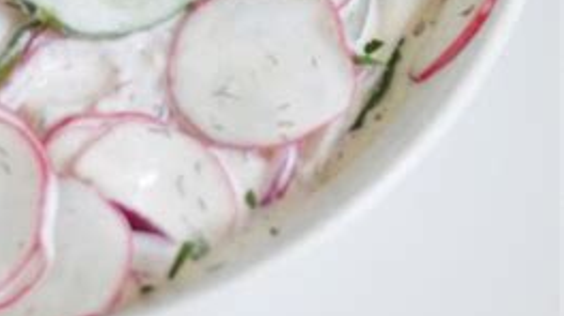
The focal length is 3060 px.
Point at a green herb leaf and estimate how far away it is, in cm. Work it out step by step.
Position in the image: (379, 88)
Edge pixels: (355, 131), (404, 41)
Apparent size = sqrt((404 - 355)**2 + (131 - 41)**2) = 102 px
Actual size ~ 1.9 cm
Depth = focal length * actual size / apparent size = 3060 * 1.9 / 102 = 57.0 cm
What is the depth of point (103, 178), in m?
0.546
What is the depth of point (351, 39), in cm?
57.6
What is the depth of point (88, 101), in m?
0.559
